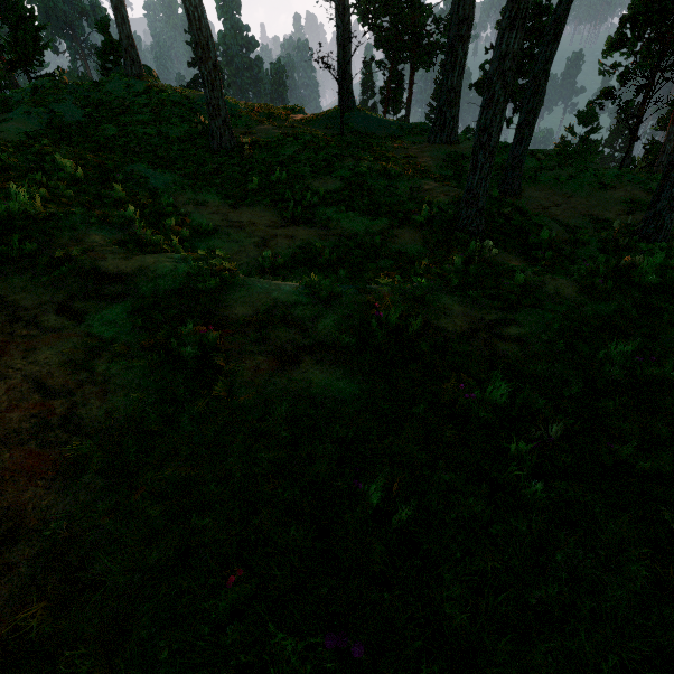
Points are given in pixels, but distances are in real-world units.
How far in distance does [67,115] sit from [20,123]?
97.4 inches

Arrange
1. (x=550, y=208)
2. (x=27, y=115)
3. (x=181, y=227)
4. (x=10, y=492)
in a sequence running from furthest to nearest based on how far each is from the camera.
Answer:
(x=27, y=115) > (x=550, y=208) > (x=181, y=227) > (x=10, y=492)

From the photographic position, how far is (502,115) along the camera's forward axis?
8610 mm

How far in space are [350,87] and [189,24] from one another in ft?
33.6

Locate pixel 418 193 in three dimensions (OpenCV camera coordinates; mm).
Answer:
(2829, -5009, 12549)

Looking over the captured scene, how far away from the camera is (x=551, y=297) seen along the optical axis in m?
5.70

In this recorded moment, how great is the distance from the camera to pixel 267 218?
11.4 meters

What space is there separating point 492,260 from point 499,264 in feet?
1.98

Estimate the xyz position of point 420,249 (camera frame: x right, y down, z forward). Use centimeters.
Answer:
(228, -240, 983)

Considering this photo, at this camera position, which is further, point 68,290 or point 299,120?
point 299,120

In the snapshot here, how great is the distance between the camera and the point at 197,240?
9695mm

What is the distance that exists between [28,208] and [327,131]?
16213 millimetres

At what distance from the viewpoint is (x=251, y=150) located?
14288 millimetres

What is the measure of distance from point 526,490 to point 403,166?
15108 mm

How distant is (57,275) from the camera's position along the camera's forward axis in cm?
556

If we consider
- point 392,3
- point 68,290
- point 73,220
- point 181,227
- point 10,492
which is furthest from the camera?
point 392,3

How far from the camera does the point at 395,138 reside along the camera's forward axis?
20.4 metres

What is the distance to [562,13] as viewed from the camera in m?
11.1

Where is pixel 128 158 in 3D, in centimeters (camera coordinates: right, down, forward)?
(-750, -642, 1294)

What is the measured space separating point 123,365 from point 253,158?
511 inches

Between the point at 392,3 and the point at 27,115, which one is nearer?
the point at 27,115

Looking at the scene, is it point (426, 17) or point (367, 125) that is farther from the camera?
point (426, 17)

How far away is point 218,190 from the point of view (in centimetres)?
1269
